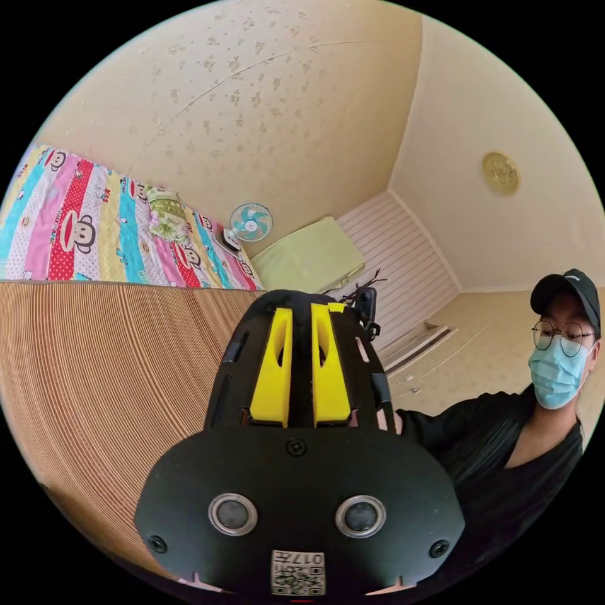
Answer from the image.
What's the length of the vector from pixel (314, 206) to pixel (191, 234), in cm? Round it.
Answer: 166
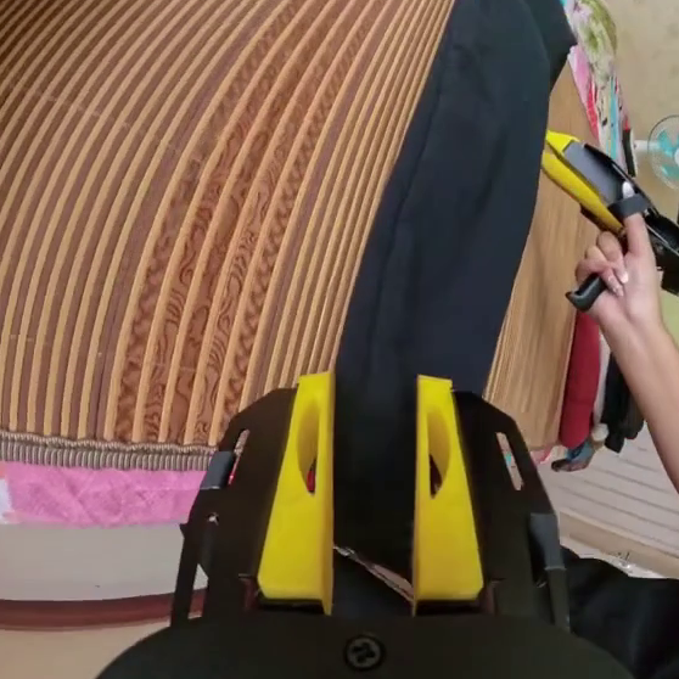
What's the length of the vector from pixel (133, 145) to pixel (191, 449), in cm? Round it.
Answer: 15
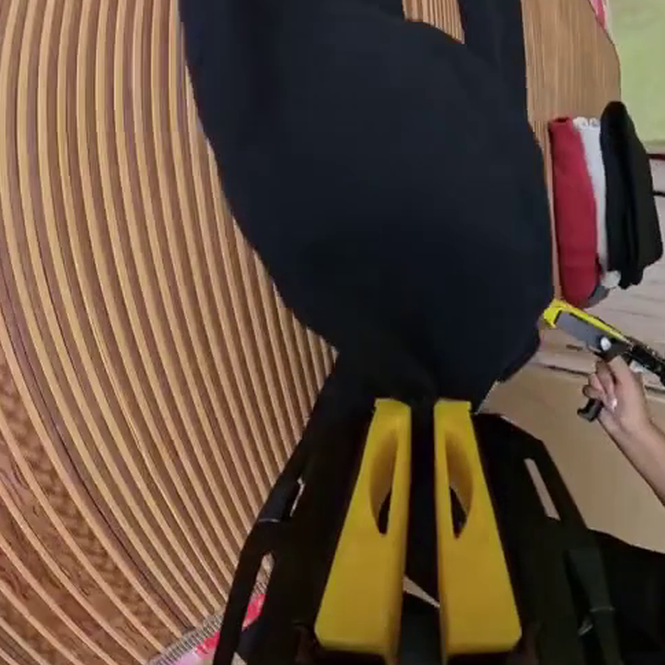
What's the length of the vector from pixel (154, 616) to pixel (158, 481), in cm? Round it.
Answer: 7
